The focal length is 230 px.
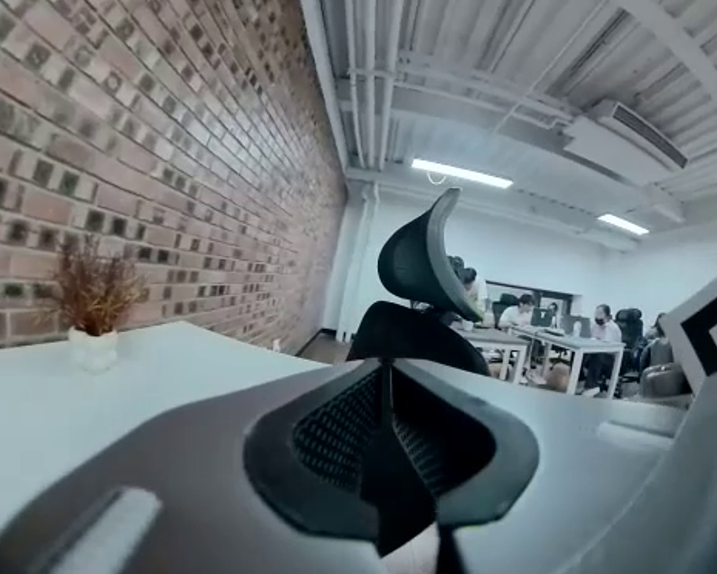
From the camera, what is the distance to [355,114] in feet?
5.966

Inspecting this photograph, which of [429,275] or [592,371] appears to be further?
[592,371]

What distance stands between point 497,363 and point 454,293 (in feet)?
13.069

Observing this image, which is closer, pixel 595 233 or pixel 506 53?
pixel 506 53

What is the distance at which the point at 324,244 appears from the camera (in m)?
2.958

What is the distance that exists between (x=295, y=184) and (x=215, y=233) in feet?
2.829

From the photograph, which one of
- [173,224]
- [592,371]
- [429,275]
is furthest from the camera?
[592,371]

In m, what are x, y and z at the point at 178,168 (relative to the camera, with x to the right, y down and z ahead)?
(-0.596, -0.348, 0.603)

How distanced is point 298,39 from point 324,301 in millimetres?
3314

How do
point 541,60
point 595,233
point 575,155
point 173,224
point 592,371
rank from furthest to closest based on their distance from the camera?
point 595,233, point 592,371, point 575,155, point 541,60, point 173,224

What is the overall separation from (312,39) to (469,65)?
1.369 m

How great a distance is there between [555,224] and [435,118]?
3050 mm

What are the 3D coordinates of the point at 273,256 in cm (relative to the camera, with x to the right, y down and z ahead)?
(-57.7, -19.2, 154.9)

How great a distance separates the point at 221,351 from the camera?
28.03 inches

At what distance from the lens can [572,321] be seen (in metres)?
2.024

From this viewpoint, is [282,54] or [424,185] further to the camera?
[424,185]

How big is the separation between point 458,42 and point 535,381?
3847 millimetres

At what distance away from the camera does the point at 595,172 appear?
1.704 m

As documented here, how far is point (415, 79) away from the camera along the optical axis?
5.391 feet

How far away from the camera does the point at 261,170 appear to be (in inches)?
43.21

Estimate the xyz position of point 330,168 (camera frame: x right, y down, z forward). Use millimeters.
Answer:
(-333, -1287, 2359)

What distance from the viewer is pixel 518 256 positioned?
383.2 centimetres

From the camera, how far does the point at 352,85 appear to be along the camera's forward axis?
57.36 inches
